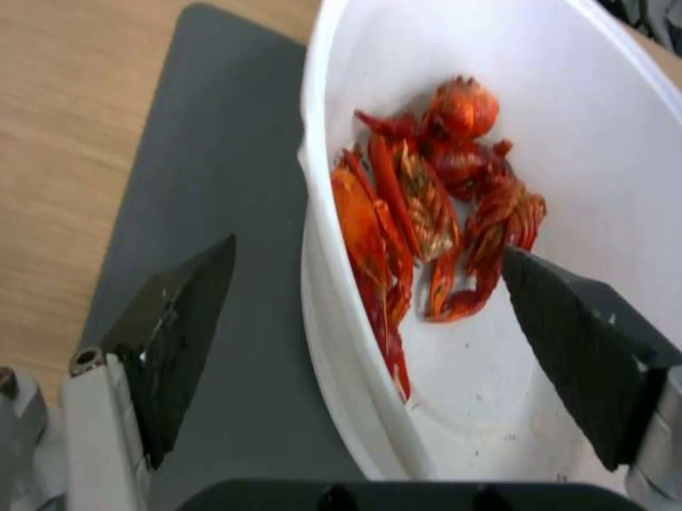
(1) camera to the surface at (396, 60) distance pls
Give it in cm.
Solution: ~19.6 centimeters
(2) Please report the distance between the lens and the bowl at (604, 141). Give it in cm.
Solution: ~20.4 centimeters
(3) Report the depth value at the surface at (619, 73). Give it in cm.
Solution: ~19.5 centimeters
(4) What's the depth of the surface at (468, 107) in this frame, in cm?
Solution: ~20.2 centimeters
(5) How far back from the lens is the surface at (577, 114), in cm?
Solution: ~20.8 centimeters
(6) farther from camera: the surface at (122, 202) or the surface at (260, 177)?
Solution: The surface at (260, 177)
(7) Is the separation between the surface at (257, 243) and the camera under 10 centimeters?
Solution: No
